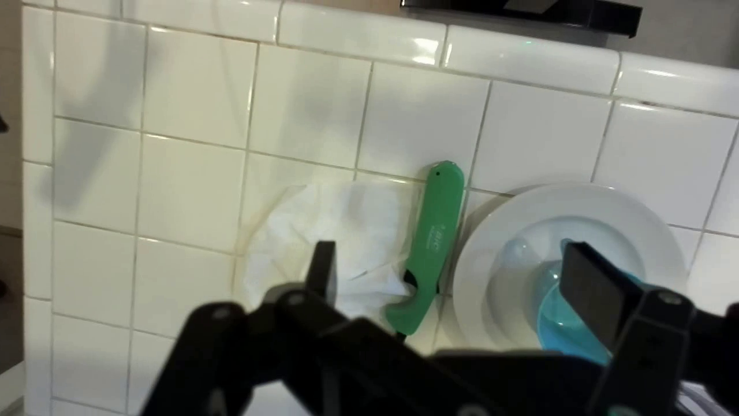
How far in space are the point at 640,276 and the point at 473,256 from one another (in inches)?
6.11

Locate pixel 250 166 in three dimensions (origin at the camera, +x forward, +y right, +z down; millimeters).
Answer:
(427, -121, -43)

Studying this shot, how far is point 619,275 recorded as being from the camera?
0.420 feet

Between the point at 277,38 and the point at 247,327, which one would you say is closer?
the point at 247,327

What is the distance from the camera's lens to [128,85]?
1.390 ft

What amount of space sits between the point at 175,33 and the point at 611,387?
17.85 inches

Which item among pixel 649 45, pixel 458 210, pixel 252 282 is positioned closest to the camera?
pixel 458 210

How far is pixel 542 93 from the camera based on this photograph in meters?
0.387

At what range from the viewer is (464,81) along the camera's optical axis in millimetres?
392

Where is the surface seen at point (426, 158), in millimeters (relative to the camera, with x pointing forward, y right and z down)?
(409, 54, -49)

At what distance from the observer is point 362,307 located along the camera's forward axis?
0.432 meters

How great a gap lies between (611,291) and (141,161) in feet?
1.456

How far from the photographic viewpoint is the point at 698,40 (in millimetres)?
1190

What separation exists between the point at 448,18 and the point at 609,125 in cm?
93.4

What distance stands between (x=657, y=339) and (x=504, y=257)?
0.327 m

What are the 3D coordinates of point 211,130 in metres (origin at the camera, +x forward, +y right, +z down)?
(0.424, -0.160, -0.079)

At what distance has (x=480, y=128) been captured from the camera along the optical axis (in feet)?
1.307

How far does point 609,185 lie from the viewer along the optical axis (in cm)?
39.7

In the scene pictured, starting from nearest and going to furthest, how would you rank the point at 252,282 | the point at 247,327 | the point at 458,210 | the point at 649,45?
the point at 247,327
the point at 458,210
the point at 252,282
the point at 649,45

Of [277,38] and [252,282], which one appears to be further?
[252,282]

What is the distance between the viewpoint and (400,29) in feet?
1.275

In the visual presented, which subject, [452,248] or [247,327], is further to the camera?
[452,248]

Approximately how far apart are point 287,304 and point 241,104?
1.137 ft
